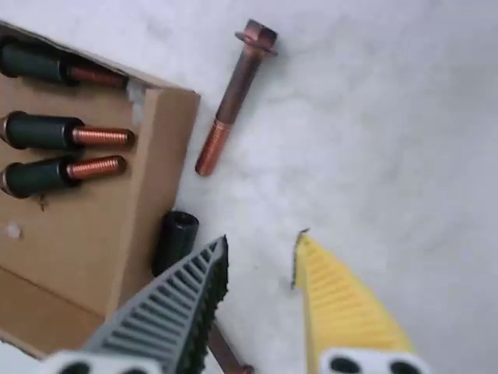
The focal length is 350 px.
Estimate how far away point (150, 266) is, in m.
0.198
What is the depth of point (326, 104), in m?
0.169
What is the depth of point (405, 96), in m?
0.160
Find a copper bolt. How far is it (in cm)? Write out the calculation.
Position in the image: (111, 165)
Endpoints: (67, 172), (126, 163)
Span in the image = √((126 − 67)² + (172 − 163)²) = 60 px
Physical span ≈ 3.4 cm
Distance = focal length × physical span ÷ span in the image = 350 × 3.4 ÷ 60 = 19.8 cm
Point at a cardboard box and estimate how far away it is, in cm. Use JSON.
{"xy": [78, 261], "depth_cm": 23.6}
